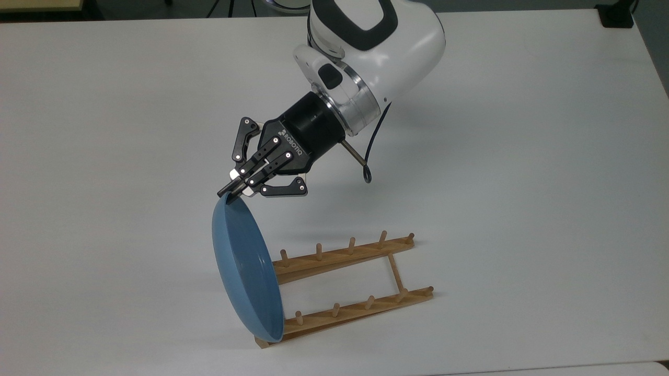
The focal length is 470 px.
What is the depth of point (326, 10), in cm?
57.0
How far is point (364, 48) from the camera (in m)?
0.574
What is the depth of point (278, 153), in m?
0.591
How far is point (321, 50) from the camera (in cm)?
54.0
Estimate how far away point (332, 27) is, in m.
0.576
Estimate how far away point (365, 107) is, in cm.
57.9
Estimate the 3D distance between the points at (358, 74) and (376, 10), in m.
0.079
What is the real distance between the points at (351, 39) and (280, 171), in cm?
18.6
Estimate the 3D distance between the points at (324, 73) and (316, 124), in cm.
6.3
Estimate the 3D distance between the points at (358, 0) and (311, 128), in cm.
16.4
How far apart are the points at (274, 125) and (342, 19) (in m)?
0.155
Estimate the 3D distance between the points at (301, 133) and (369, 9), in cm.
17.0
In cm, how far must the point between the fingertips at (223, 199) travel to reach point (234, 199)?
1.7
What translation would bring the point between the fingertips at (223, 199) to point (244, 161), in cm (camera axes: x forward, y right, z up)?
-0.1, 2.7, 4.8
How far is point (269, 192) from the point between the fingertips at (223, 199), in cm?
6.2
